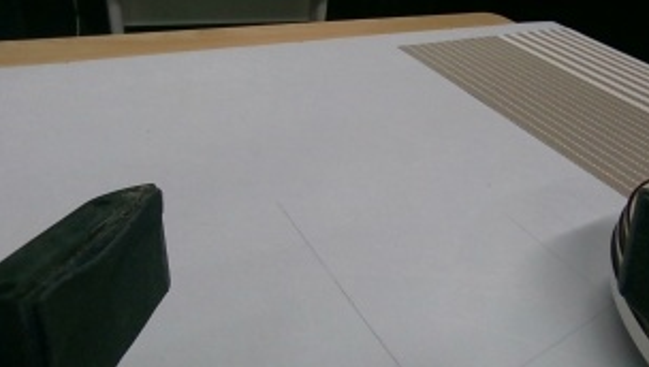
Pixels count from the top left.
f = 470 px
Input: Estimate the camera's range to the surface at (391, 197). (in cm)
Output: 27.5
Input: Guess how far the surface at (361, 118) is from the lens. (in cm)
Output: 34.6
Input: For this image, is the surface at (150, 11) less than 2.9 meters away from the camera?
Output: yes
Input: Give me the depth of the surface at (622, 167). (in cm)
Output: 33.1
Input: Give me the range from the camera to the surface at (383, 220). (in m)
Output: 0.257
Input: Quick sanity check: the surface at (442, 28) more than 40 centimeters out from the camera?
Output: yes
